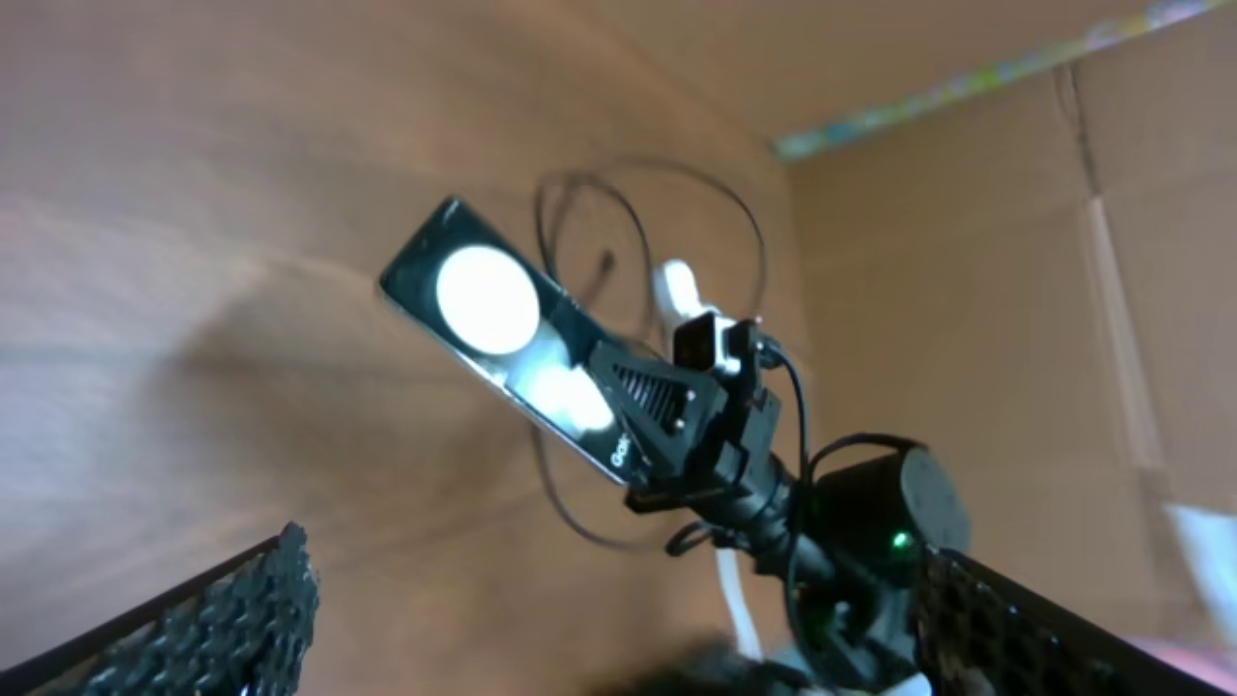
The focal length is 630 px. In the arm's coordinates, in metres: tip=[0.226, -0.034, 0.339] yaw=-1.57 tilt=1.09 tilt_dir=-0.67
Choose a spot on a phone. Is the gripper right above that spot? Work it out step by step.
Phone: pixel (460, 281)
Where the gripper would land: (75, 548)
Gap right in the image: about 0.086 m
Gap up in the image: about 0.124 m
Image right, in the arm's axes = (cos(yaw), sin(yaw)) = (cos(-1.57), sin(-1.57)) = (0.001, -1.000)
Image up, in the arm's axes = (-sin(yaw), cos(yaw)) = (1.000, 0.001)
Move = gap right * image right + gap up * image up = 0.086 * (0.001, -1.000) + 0.124 * (1.000, 0.001) = (0.124, -0.086) m
Goal = tip + move = (0.226, -0.034) + (0.124, -0.086) = (0.350, -0.120) m
Length of the move = sqrt(0.124^2 + (-0.086)^2) = 0.151 m
Lined up (within 0.02 m)? 0.151 >= 0.02, so no
